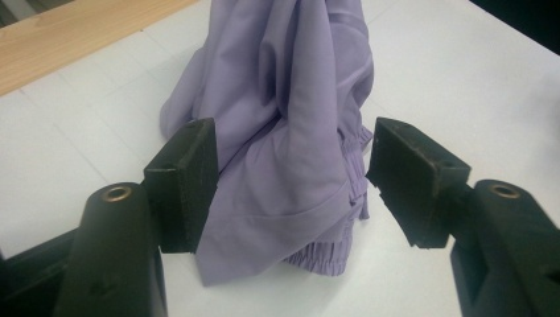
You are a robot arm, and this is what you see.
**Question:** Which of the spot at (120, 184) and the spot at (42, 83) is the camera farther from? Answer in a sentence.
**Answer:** The spot at (42, 83) is the more distant one.

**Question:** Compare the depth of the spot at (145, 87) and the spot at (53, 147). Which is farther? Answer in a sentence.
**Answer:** The spot at (145, 87) is more distant.

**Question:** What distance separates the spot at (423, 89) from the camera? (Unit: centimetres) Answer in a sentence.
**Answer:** The camera is 32.4 cm from the spot at (423, 89).

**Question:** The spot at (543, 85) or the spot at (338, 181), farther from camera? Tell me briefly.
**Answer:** The spot at (543, 85), by depth.

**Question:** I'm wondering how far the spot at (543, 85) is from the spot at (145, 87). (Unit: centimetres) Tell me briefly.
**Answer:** Straight line: 46.6 cm.

